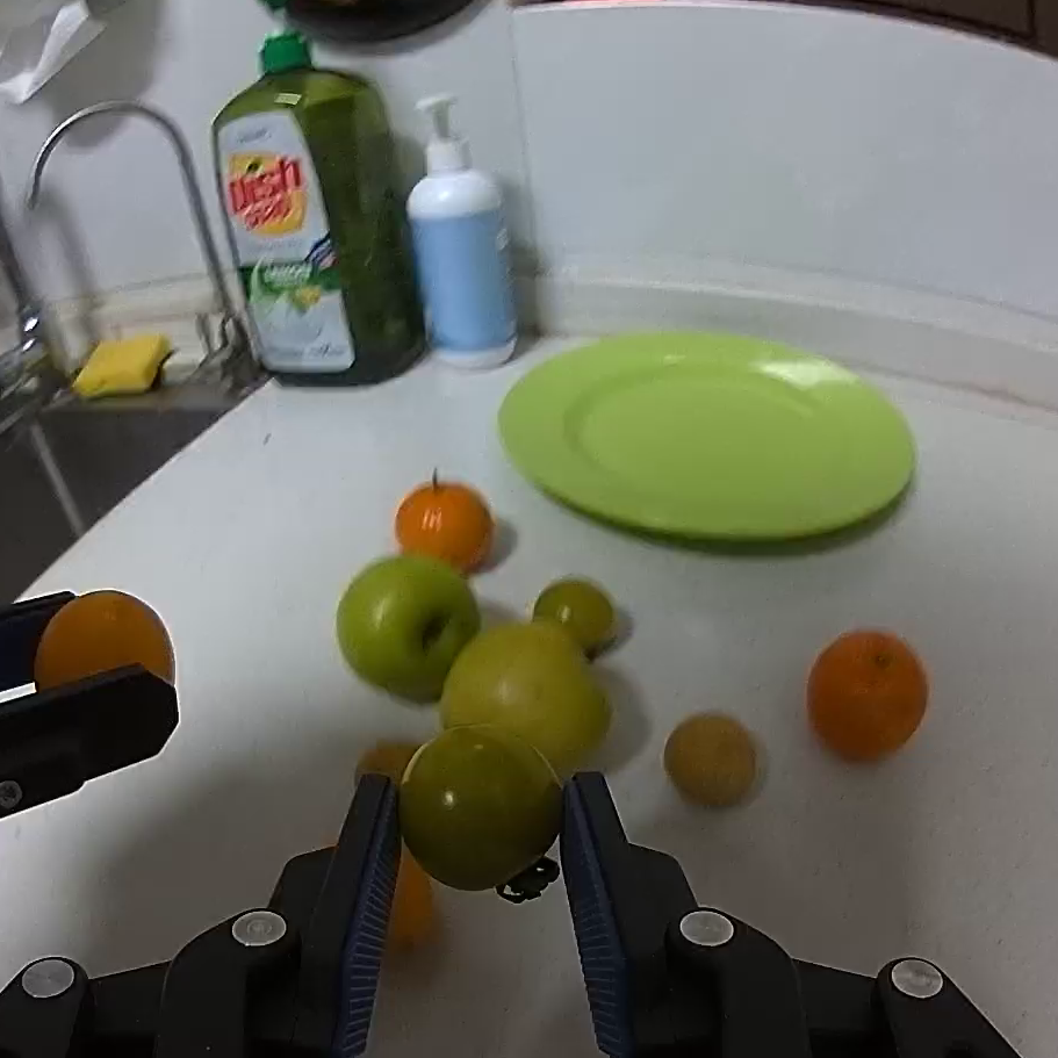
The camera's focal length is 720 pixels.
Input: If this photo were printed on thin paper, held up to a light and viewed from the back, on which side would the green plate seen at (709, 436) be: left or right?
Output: Left
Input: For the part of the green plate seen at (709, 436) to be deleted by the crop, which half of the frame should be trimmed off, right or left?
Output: Right
